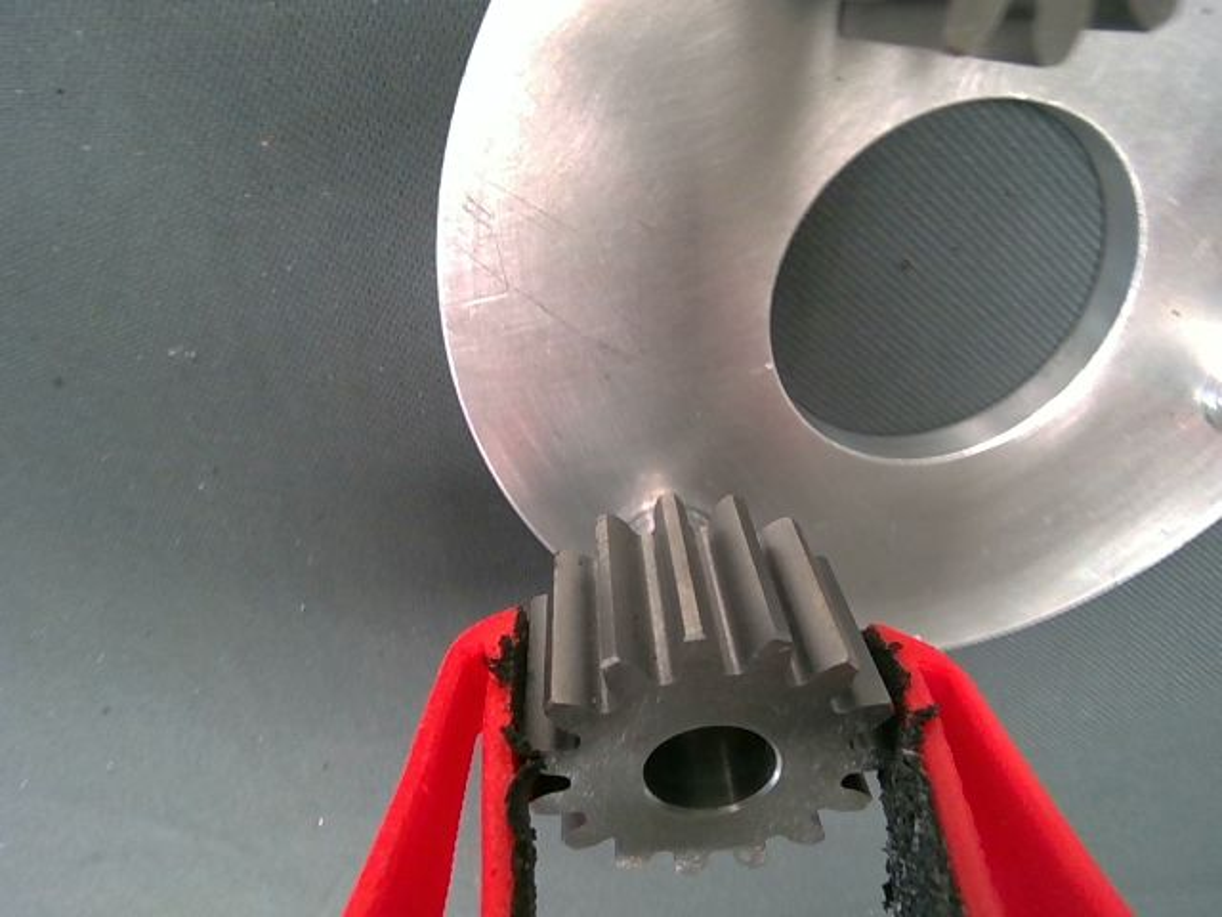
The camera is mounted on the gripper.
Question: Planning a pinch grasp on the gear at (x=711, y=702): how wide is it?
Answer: The breadth of the gear at (x=711, y=702) is about 39 millimeters.

